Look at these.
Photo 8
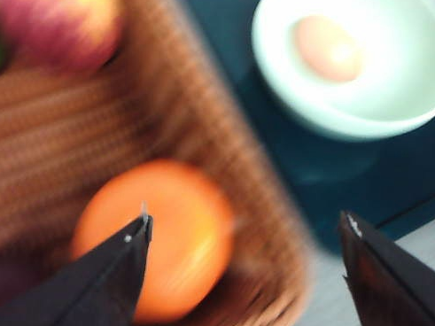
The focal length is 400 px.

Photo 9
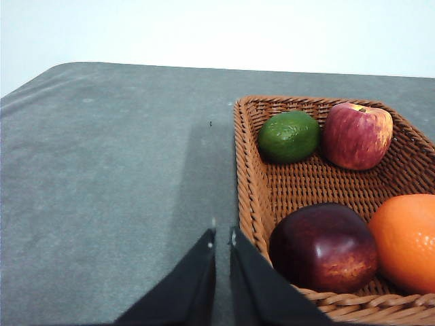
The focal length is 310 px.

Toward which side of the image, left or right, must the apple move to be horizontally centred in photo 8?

Right

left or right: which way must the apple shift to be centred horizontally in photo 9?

Left

